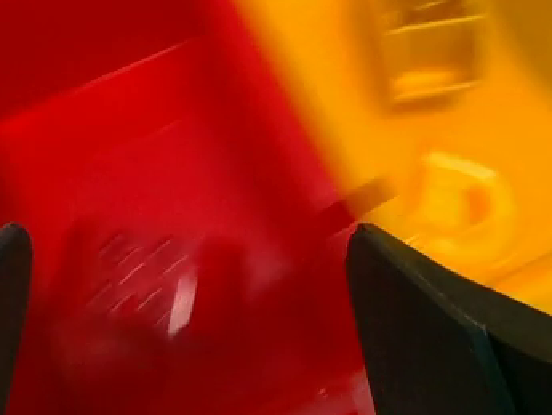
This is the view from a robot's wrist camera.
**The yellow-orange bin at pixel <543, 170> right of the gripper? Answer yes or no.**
Yes

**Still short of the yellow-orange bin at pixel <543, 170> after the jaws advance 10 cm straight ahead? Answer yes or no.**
No

